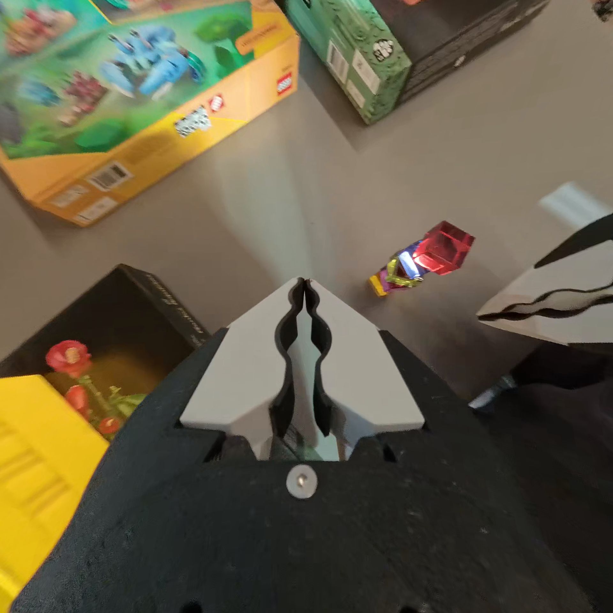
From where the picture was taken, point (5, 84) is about 21.6 centimetres away.
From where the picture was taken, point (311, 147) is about 29.4 centimetres away.
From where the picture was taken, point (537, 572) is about 4.2 centimetres away.
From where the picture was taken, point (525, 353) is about 29.2 centimetres away.
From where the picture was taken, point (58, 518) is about 13.6 centimetres away.
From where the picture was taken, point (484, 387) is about 28.7 centimetres away.
